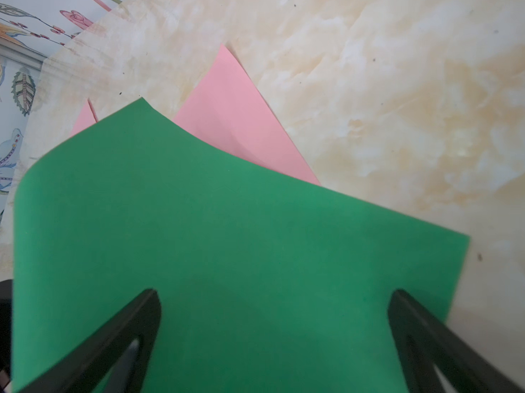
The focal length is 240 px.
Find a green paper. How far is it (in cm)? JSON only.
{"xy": [311, 255], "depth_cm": 11.2}
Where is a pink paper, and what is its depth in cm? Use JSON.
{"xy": [226, 115], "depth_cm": 17.3}
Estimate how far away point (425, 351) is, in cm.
7.5
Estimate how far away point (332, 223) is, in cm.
11.1
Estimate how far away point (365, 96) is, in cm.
11.9
